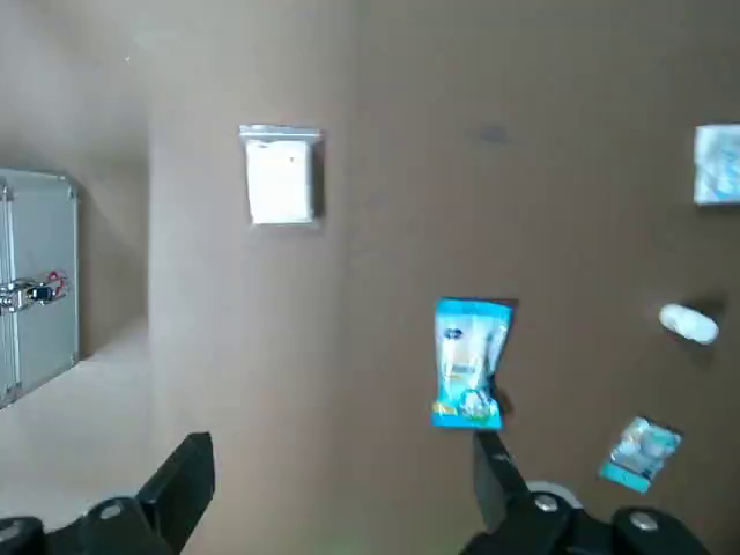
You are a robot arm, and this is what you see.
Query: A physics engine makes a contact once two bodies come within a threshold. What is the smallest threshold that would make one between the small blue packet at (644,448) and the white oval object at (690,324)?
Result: Roughly 129 mm.
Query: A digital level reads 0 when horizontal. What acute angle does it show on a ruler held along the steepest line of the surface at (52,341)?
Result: Roughly 89°.
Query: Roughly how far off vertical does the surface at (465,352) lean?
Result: Roughly 81°.
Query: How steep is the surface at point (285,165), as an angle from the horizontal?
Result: Roughly 4°.
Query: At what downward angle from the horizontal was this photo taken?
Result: Roughly 78°.
